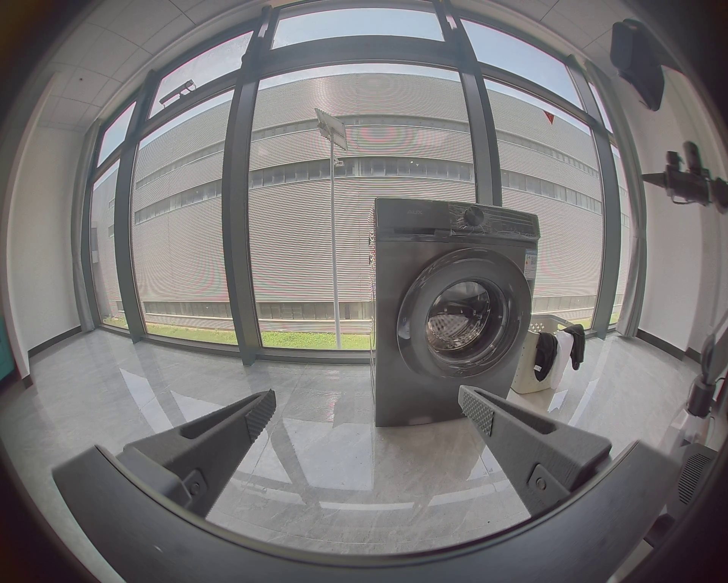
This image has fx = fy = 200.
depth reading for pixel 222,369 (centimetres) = 105.0
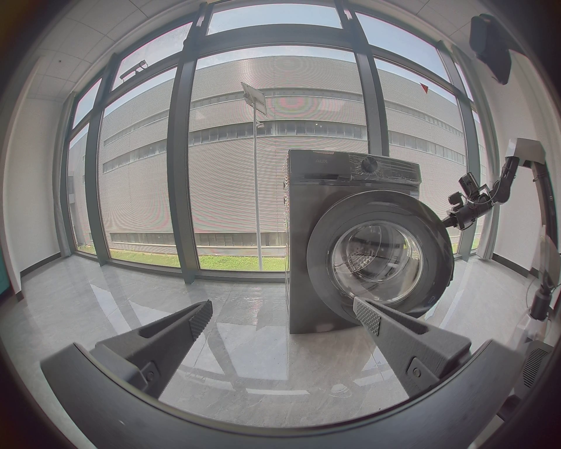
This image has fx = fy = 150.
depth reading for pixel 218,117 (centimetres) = 96.6
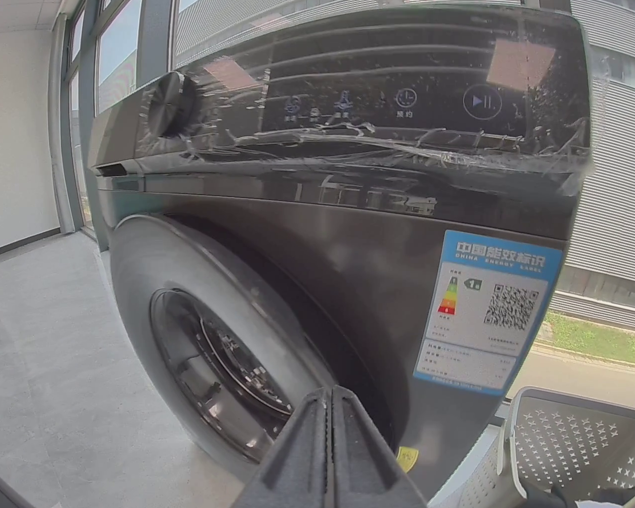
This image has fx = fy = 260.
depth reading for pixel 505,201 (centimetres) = 10.7
